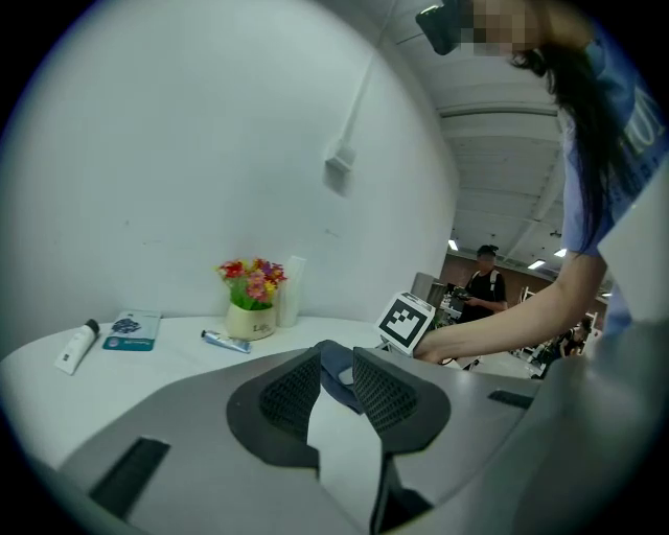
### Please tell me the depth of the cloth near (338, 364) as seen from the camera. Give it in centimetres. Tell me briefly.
The depth of the cloth near (338, 364) is 26.9 centimetres.

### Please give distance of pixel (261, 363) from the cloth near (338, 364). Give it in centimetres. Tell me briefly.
The vector from pixel (261, 363) to the cloth near (338, 364) has a length of 23.1 centimetres.

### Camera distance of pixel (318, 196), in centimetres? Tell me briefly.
Pixel (318, 196) has a depth from the camera of 49.1 centimetres.

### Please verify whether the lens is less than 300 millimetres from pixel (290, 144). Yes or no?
no

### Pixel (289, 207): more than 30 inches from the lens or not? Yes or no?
no

